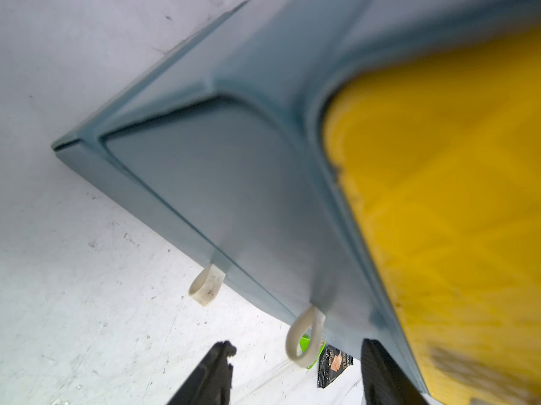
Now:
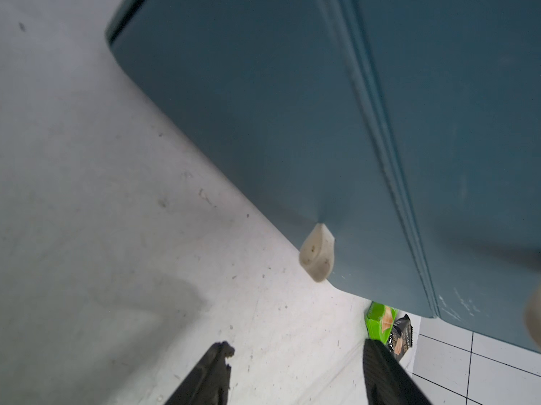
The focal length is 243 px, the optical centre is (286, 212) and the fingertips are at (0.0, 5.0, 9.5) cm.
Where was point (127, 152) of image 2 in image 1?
[65, 212]
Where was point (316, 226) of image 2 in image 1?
[208, 265]
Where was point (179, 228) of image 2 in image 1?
[104, 261]
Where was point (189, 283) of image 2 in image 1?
[111, 302]
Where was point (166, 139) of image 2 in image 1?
[98, 201]
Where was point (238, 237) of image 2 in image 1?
[158, 267]
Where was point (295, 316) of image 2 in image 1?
[215, 331]
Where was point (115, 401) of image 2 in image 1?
[41, 385]
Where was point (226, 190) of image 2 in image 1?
[148, 232]
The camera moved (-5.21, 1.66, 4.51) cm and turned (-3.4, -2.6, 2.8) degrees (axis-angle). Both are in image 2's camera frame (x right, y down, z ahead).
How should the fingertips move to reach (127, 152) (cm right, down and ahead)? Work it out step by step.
Match in image 1: (65, 212)
Lens distortion: small
With the camera's turn undone = (65, 212) rotated by (3.4, 2.6, -2.8) degrees = (84, 208)
Parallax in y = 208 - 152 = 56 px
Pixels from centre = 208 - 212 = -4 px
Depth = (focal length * move down - pixels from centre * move ahead) / parallax = (243 * 1.66 - (-4) * 4.51) / 56 = (403.38 - (-18.04)) / 56 = 421.42 / 56 = 7.5 cm
Right of the camera: about -5.0 cm
Down from the camera: about -1.7 cm
From the fingertips = (right, down, depth) - fingertips = (-5.0, -1.7, 7.5) - (0.0, 5.0, 9.5) = (-5.0, -6.7, -2.0) cm
Is that point where the fingertips would close? no
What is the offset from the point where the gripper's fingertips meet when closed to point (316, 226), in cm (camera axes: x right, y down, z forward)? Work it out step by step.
Match in image 1: (208, 265)
Lens distortion: small
With the camera's turn undone = (208, 265) rotated by (3.4, 2.6, -2.8) degrees = (223, 253)
Parallax in x = 223 - 316 = -93 px
Pixels from centre = 223 - 286 = -63 px
Depth = (focal length * move right - pixels from centre * move ahead) / parallax = (243 * (-5.21) - (-63) * 4.51) / (-93) = (-1266.03 - (-284.13)) / (-93) = -981.9 / (-93) = 10.6 cm
Right of the camera = (x - centre x) * depth / focal length = (316 - 286) * 10.6 / 243 = 1.3 cm
Down from the camera = (y - centre y) * depth / focal length = (226 - 212) * 10.6 / 243 = 0.6 cm
From the fingertips = (right, down, depth) - fingertips = (1.3, 0.6, 10.6) - (0.0, 5.0, 9.5) = (1.3, -4.4, 1.1) cm
Is that point where the fingertips would close? no
